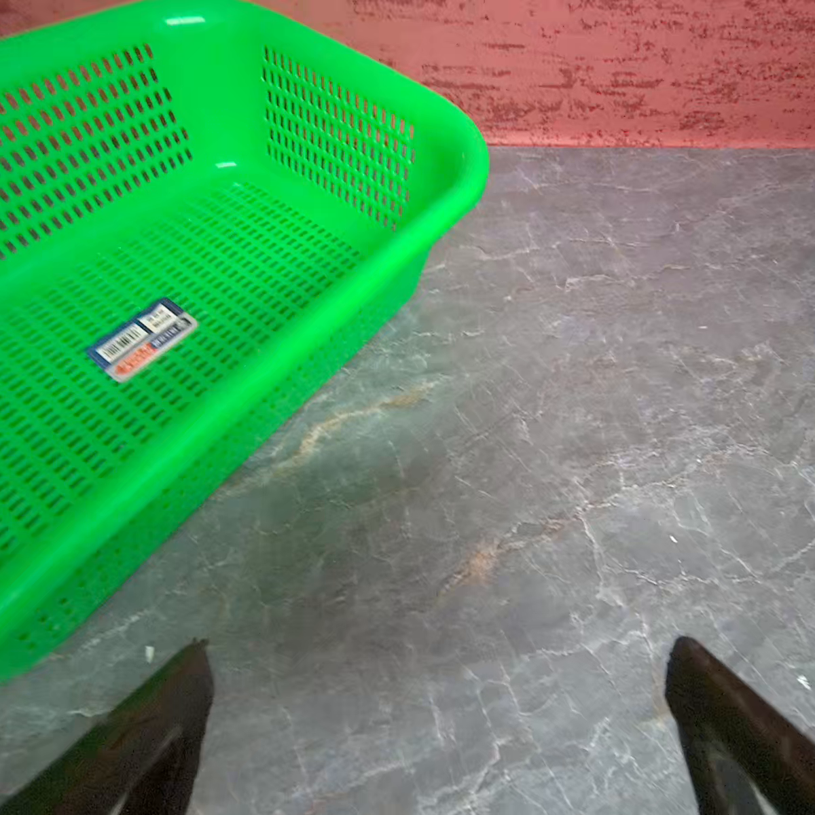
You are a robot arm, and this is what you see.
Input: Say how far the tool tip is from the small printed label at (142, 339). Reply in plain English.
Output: The distance from the fingertips to the small printed label at (142, 339) is 268 mm.
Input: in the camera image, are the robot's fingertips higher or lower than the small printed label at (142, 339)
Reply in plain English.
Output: The robot's fingertips are lower in the camera image.
